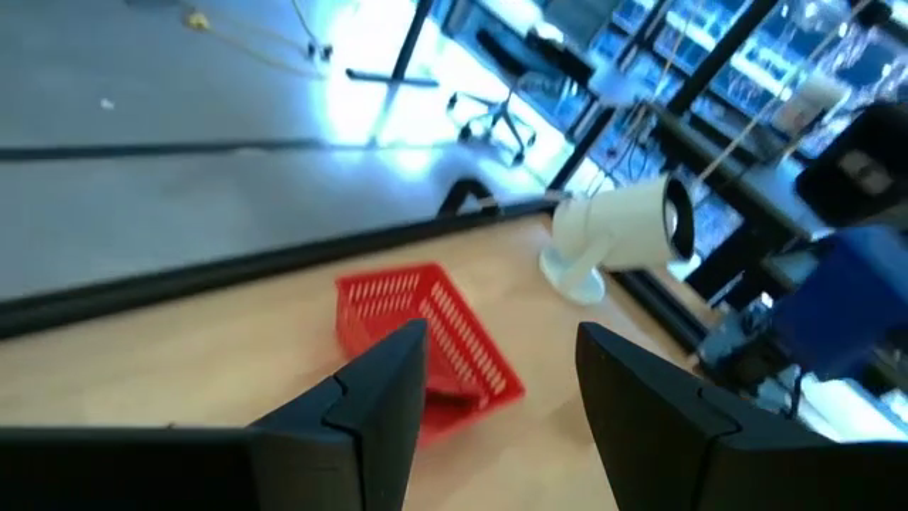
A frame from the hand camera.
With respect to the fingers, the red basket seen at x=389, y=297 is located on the left.
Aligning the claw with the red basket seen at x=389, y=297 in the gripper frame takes 0.076 meters left and 0.125 meters down.
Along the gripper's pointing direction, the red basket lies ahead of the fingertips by 0.298 meters.
